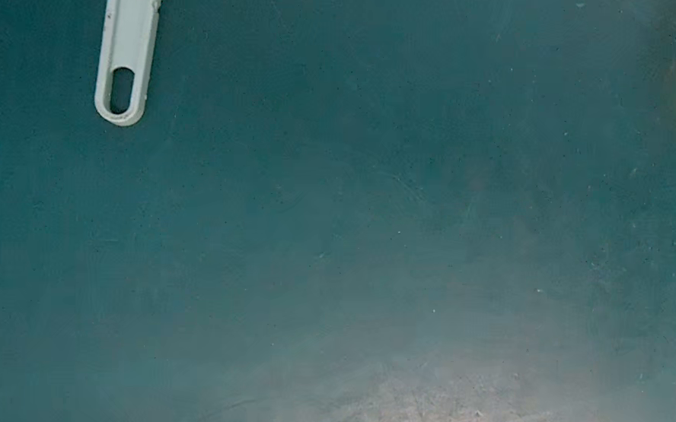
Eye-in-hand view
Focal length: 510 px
camera range to point (309, 16) (cm): 30.8
point (71, 55) range from camera (cm): 31.8
direct distance point (247, 134)–point (540, 106) (cm): 17.0
point (339, 317) depth value (cm): 30.0
